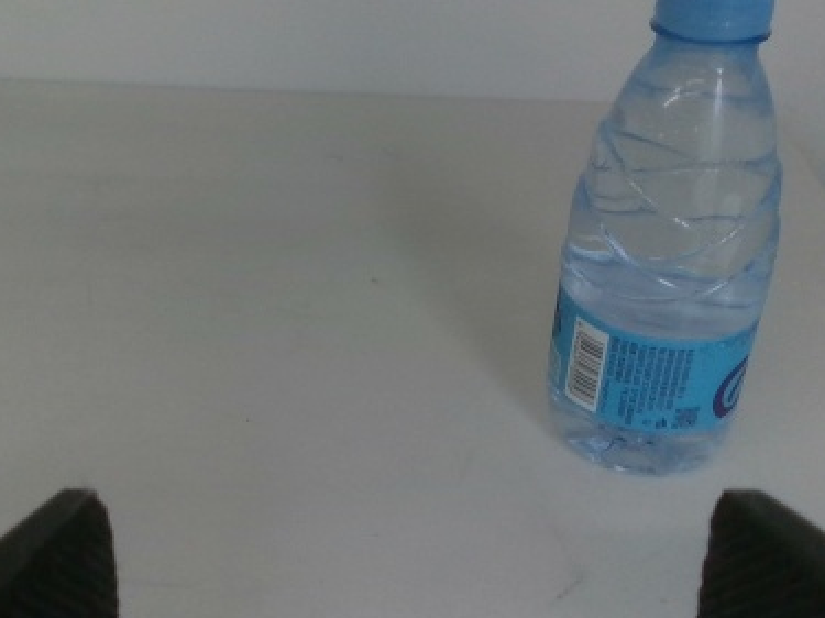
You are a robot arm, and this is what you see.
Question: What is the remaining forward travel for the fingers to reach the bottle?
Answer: Estimated 182 millimetres.

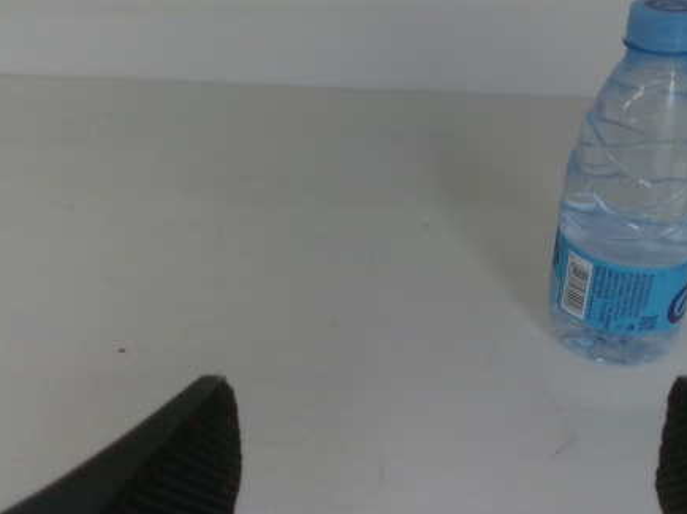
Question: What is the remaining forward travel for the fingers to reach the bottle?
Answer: Estimated 183 millimetres.

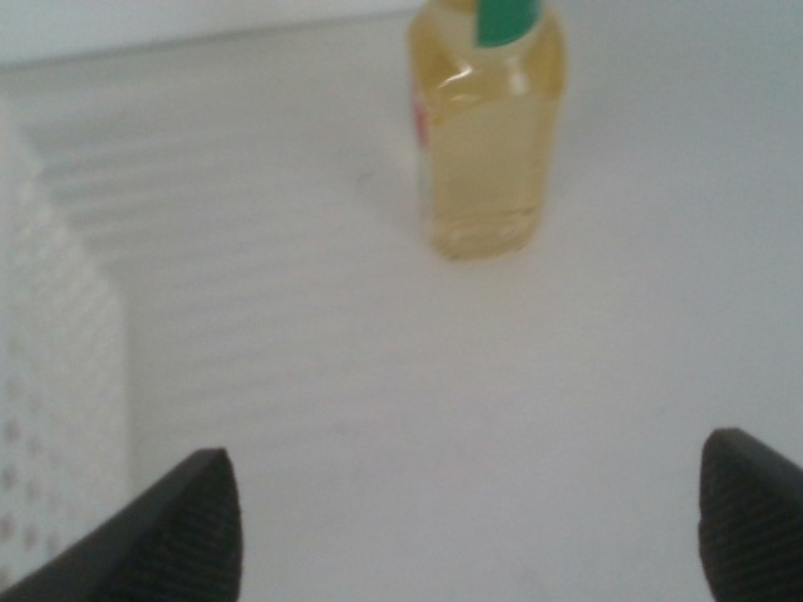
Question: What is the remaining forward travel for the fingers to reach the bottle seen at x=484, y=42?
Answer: Estimated 187 millimetres.

